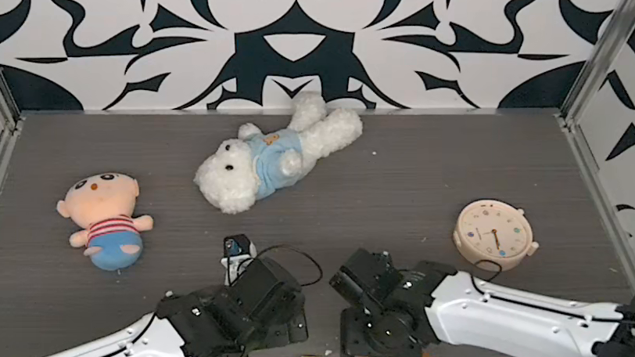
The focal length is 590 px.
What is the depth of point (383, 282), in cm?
70.6
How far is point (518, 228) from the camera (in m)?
1.025
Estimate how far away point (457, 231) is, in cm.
101.7
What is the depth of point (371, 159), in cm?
116.5
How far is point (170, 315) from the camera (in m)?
0.586
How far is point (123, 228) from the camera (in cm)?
97.1
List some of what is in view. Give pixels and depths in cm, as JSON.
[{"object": "plush doll striped shirt", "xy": [105, 203], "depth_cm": 98.9}, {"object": "white teddy bear blue shirt", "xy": [237, 173], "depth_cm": 102.0}, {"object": "pink round toy clock", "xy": [488, 231], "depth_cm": 101.7}]
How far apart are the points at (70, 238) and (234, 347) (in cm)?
46.4
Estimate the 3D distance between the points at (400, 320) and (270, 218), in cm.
45.6
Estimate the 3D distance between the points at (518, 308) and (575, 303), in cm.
4.9
